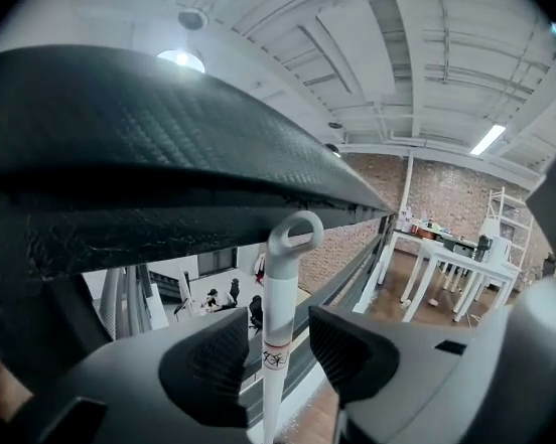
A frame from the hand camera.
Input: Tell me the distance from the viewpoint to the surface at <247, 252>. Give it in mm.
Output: Roughly 6787mm.
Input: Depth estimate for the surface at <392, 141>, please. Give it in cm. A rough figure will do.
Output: Roughly 293cm.
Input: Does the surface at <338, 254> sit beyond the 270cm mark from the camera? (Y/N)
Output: Y.
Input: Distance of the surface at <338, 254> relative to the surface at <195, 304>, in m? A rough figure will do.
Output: Roughly 4.97m.
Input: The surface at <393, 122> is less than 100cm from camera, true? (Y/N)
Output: N.
